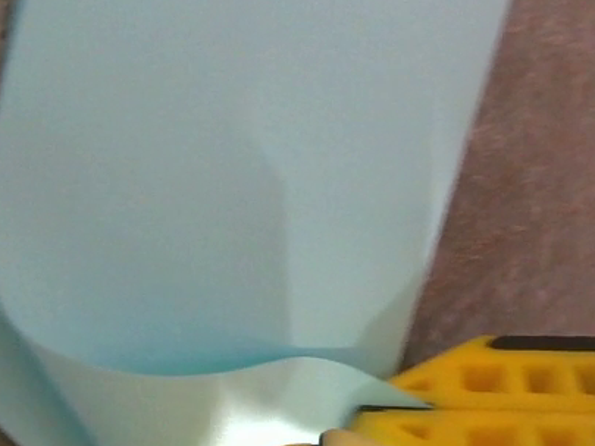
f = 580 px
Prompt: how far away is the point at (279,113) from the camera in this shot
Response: 106 mm

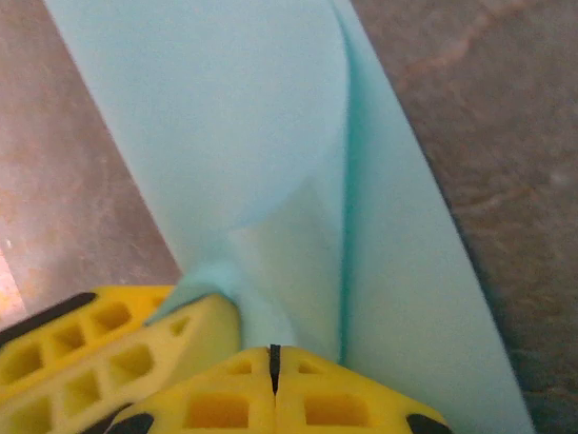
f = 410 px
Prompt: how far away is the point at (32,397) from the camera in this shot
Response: 96 mm

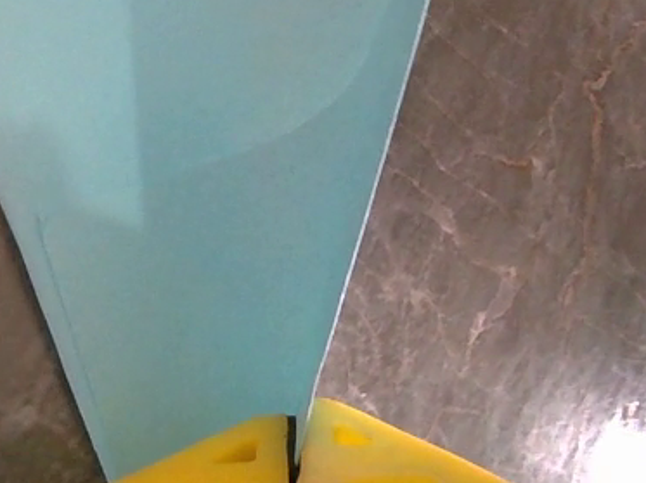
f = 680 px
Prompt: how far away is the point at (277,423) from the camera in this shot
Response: 85 mm

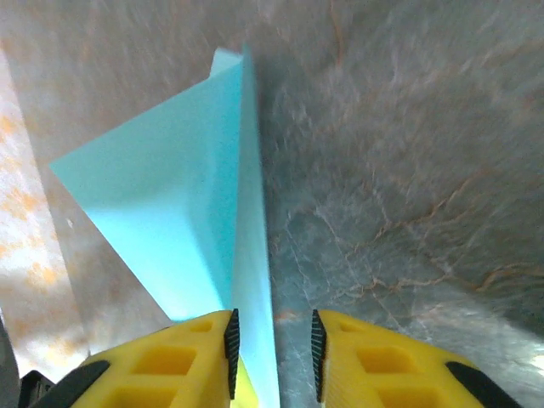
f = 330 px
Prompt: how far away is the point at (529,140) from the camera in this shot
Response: 78 mm

